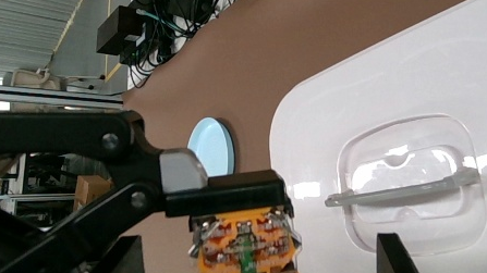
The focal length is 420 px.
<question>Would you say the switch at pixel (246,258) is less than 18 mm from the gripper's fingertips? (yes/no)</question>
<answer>no</answer>
